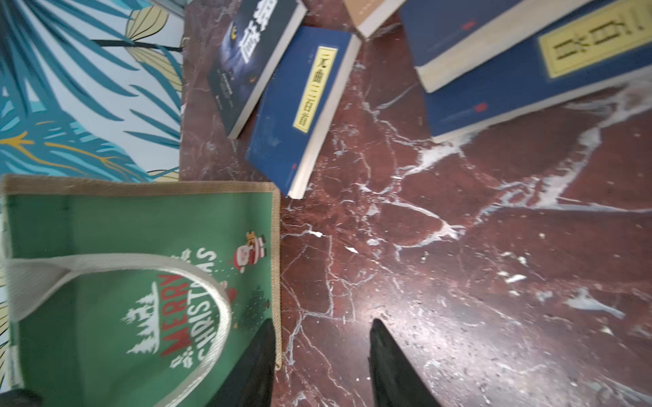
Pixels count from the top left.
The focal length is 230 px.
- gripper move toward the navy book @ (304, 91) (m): left: 0.023; up: 0.074; forward: 0.254
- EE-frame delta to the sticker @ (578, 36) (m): right: 0.167; up: 0.111; forward: 0.117
